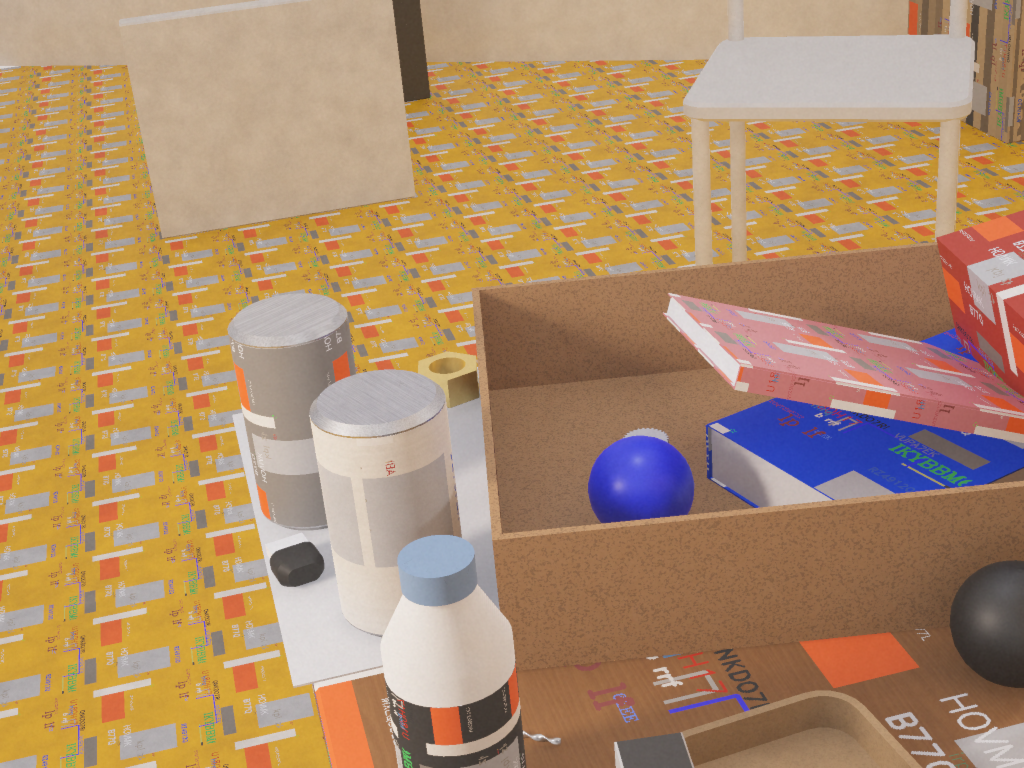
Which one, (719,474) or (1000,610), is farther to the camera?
(719,474)

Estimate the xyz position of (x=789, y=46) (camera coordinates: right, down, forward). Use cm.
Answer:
(48.3, -58.8, 255.7)

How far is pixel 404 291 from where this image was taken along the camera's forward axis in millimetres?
2911

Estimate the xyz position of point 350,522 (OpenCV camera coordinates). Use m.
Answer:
(-0.078, 0.067, 0.707)

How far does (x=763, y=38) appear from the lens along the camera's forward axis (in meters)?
2.622

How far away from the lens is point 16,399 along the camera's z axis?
2.615 metres

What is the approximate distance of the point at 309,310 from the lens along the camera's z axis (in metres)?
0.810

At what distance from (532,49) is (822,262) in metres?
3.609

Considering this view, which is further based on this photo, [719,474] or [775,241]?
[775,241]

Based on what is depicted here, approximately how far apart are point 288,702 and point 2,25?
3.785 meters

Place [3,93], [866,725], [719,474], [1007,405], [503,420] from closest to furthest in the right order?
1. [866,725]
2. [1007,405]
3. [719,474]
4. [503,420]
5. [3,93]

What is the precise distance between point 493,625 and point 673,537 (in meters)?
0.134

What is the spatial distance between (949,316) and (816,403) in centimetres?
28.3

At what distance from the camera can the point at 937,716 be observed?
25.71 inches

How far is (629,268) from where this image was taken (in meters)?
2.920

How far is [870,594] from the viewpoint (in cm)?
69.7

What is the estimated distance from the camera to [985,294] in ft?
2.631
